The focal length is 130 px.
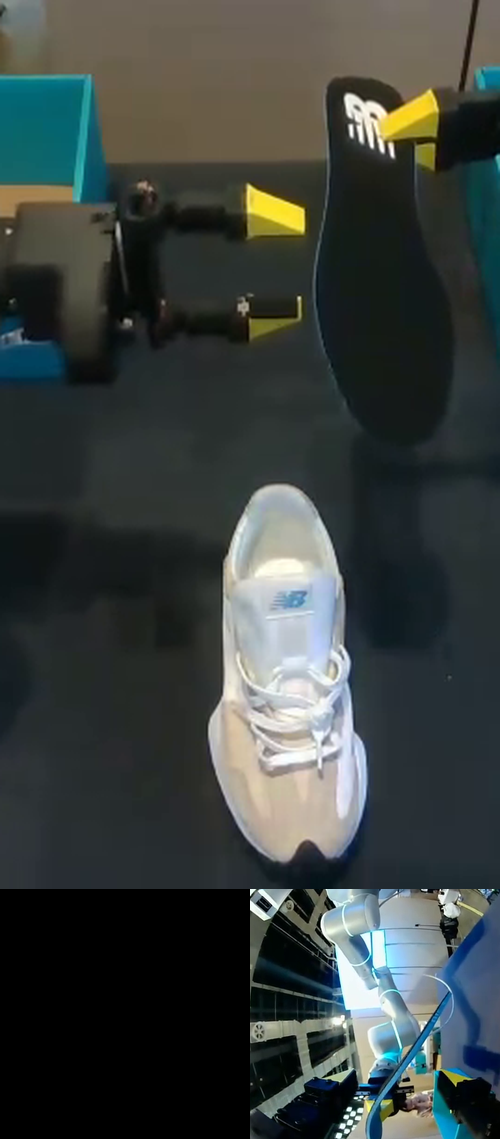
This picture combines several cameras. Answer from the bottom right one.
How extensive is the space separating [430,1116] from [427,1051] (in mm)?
985

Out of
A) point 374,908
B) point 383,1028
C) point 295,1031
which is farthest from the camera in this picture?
point 295,1031

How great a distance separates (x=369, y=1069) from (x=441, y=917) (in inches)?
131.95

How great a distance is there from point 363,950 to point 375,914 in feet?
0.492

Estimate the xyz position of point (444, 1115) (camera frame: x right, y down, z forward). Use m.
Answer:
(0.370, 0.591, 0.520)

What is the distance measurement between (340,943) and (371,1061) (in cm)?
241.1

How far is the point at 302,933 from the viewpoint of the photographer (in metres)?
3.346

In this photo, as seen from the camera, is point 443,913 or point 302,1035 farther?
point 302,1035

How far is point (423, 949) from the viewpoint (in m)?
1.971

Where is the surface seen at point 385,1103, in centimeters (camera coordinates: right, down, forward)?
(1.1, 14.4, 18.1)

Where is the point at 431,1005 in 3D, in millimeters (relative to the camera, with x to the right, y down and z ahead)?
(977, -160, 2138)

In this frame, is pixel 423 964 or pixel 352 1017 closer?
pixel 423 964

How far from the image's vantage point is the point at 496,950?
0.246m

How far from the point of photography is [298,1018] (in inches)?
138.90

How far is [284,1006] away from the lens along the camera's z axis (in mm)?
3017

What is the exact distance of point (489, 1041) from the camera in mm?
332

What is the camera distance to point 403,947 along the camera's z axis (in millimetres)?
2017

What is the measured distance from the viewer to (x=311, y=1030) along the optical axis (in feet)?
13.106

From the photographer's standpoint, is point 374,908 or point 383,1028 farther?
point 383,1028

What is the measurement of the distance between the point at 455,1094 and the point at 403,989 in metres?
2.208

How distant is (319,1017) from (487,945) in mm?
4749

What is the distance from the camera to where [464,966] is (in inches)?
19.27

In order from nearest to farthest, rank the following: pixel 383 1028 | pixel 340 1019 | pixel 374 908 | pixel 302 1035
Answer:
pixel 374 908
pixel 383 1028
pixel 302 1035
pixel 340 1019
